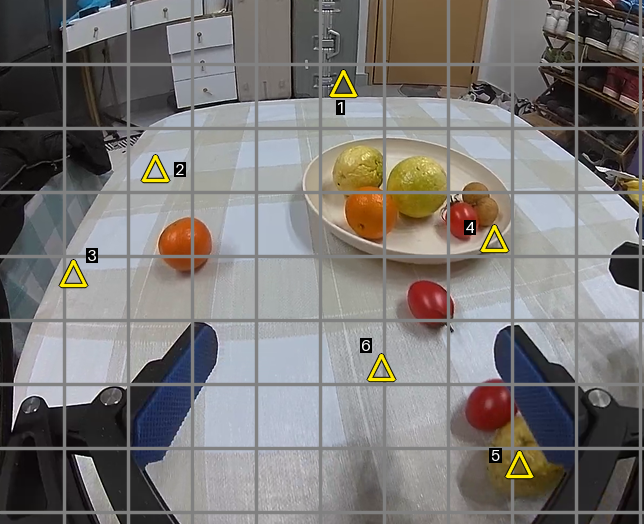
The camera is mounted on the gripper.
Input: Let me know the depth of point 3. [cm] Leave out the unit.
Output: 24.2
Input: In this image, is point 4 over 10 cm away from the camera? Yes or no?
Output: Yes.
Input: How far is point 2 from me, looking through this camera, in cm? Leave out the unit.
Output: 36.6
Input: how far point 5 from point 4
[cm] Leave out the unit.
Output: 18.2
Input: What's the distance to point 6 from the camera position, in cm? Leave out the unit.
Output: 19.5
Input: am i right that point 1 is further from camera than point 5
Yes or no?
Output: Yes.
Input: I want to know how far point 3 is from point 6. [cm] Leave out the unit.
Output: 27.1
